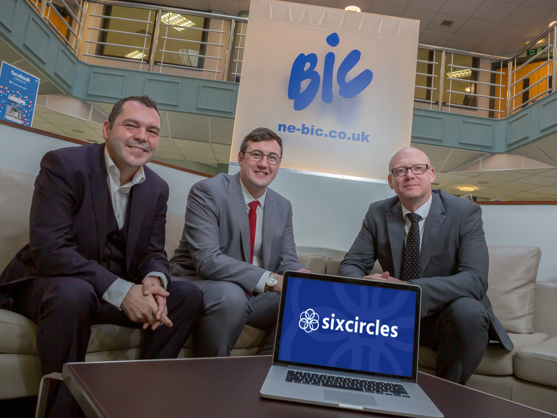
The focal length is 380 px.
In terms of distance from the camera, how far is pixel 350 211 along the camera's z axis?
8.82 feet

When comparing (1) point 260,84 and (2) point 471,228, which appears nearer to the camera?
(2) point 471,228

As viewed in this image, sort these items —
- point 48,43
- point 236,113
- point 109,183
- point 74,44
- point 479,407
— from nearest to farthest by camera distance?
point 479,407 < point 109,183 < point 236,113 < point 48,43 < point 74,44

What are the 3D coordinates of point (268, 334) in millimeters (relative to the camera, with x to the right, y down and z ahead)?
(-41, 515, 1542)

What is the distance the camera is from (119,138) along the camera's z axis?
4.71 feet

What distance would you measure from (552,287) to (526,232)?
45 centimetres

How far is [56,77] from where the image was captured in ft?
17.3

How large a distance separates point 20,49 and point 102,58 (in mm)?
1758

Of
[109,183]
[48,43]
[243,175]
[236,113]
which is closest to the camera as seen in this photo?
[109,183]

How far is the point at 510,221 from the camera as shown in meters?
2.32

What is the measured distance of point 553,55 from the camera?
5.02 m

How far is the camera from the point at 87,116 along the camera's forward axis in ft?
19.4

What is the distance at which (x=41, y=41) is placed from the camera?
4820 mm

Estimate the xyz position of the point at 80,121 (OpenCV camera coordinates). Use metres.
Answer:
(-3.22, -1.42, 6.23)

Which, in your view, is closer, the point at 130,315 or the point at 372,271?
the point at 130,315

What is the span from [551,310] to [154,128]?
2101 mm

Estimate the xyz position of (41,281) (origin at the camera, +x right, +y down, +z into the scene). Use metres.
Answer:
(-0.74, 0.23, 1.20)

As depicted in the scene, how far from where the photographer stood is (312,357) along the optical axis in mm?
880

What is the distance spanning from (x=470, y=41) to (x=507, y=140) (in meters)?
2.84

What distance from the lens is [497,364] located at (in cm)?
142

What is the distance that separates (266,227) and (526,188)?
24.0 ft

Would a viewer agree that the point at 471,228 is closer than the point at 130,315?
No

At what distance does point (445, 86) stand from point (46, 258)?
8.33 meters
